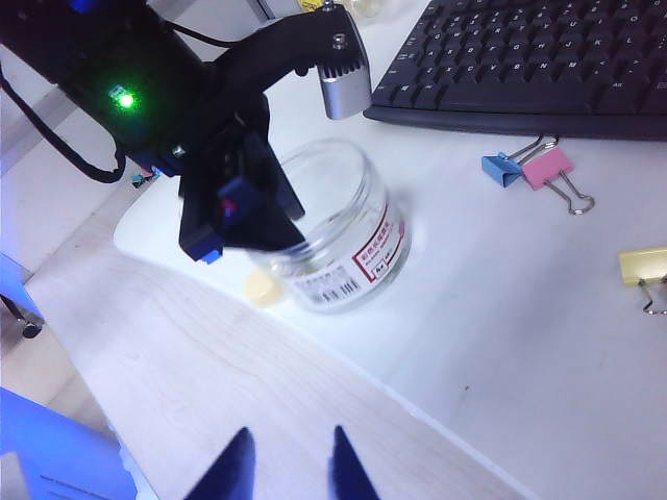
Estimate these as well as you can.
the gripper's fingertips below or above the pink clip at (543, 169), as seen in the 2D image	below
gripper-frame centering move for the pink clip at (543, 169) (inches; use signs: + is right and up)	[5.1, -1.2]
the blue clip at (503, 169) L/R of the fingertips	right
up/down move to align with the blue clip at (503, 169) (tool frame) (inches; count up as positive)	-1.4
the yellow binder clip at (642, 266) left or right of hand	right
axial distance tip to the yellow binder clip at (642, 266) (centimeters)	13.1
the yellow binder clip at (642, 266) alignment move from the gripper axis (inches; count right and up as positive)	[6.0, -1.8]
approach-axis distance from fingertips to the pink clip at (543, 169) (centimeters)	21.6
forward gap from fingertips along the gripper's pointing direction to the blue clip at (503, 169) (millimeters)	227
